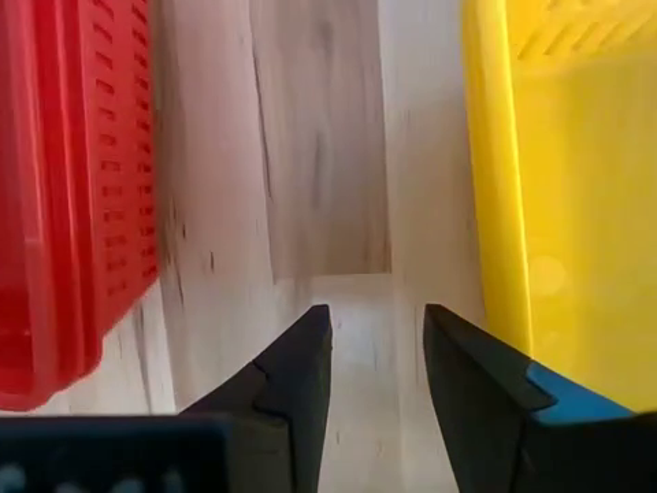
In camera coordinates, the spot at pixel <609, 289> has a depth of 15.0 cm.
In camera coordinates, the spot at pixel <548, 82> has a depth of 14.6 cm.
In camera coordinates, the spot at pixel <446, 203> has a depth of 15.7 cm.
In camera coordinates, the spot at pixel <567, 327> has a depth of 15.3 cm.
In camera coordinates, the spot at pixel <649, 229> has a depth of 14.6 cm.
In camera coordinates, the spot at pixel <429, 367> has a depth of 9.8 cm.
